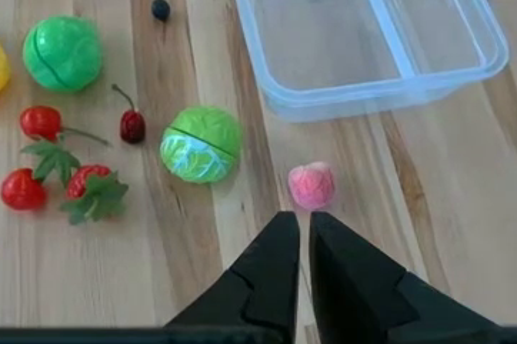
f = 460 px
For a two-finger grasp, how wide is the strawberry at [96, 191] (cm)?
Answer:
3.2
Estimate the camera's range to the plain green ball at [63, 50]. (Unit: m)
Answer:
0.301
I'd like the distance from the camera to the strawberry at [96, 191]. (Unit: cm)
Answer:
28.4
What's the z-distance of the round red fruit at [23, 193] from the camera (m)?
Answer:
0.284
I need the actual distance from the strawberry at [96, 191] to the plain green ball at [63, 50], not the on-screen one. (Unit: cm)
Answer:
9.7
